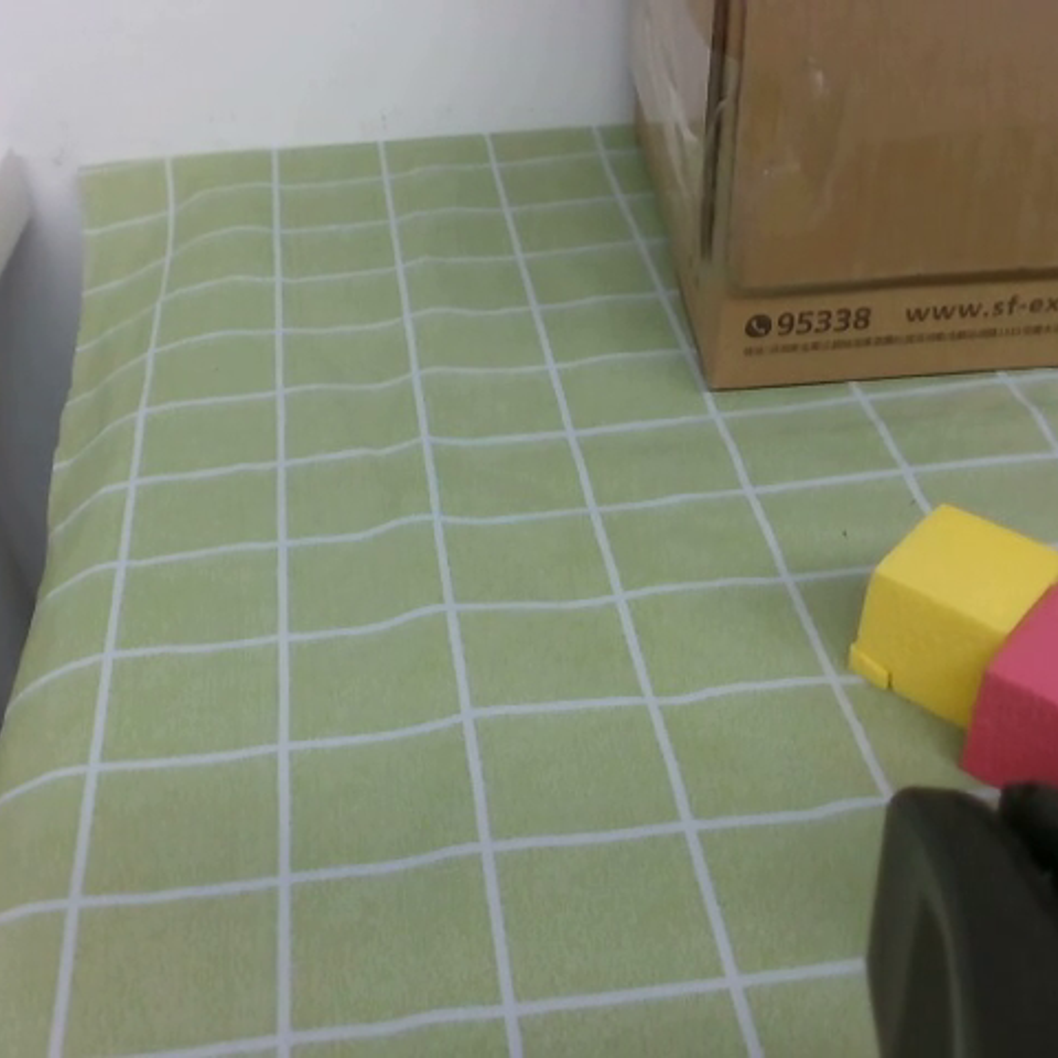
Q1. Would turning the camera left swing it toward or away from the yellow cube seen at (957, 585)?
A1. away from

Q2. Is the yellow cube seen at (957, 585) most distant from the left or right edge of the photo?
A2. left

